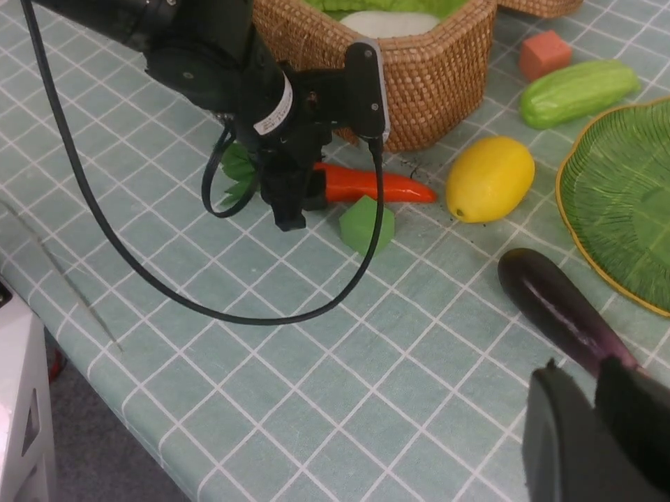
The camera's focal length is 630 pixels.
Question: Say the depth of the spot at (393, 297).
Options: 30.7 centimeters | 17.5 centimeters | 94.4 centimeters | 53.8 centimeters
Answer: 53.8 centimeters

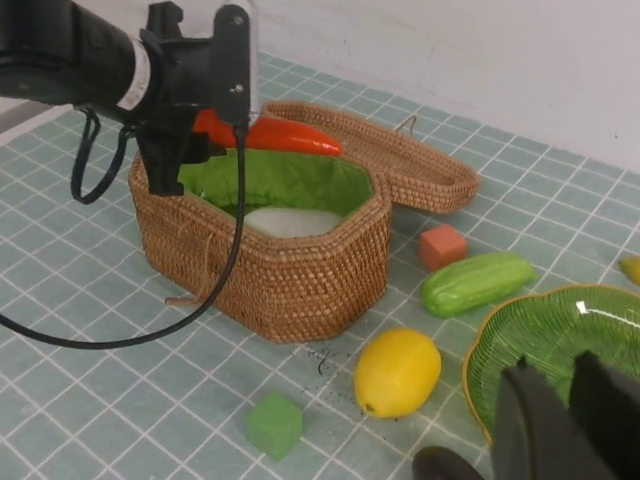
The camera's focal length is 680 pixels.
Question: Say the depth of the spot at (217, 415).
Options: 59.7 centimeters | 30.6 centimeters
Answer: 59.7 centimeters

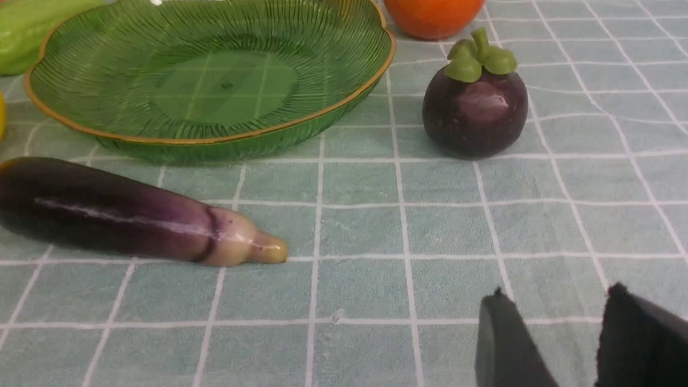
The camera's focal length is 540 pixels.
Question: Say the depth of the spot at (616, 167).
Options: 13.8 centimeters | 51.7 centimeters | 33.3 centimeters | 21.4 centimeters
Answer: 33.3 centimeters

